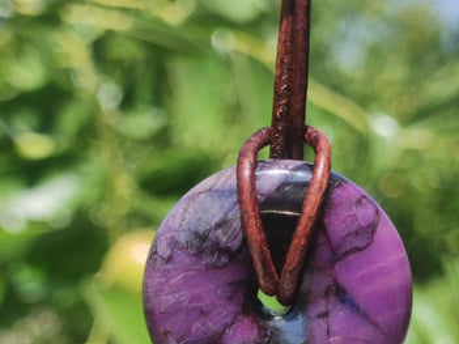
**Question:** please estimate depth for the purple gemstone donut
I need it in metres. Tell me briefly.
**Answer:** Depth: 0.173 m.

